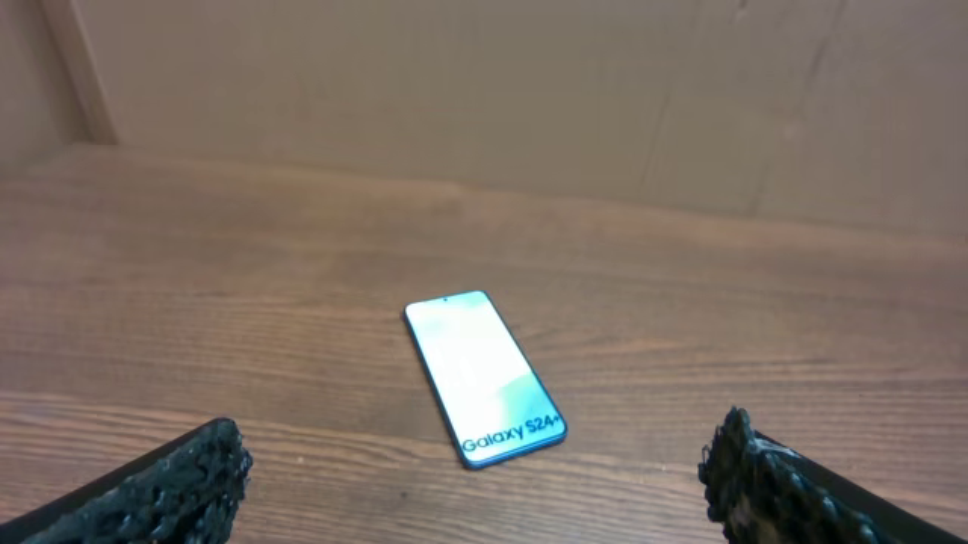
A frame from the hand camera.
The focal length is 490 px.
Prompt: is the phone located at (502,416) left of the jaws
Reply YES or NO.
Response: NO

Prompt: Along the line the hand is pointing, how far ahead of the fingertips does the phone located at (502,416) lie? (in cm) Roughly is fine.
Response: Still 19 centimeters.

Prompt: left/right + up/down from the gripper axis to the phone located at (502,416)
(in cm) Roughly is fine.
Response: Move the gripper 1 centimeter to the right and 16 centimeters down.

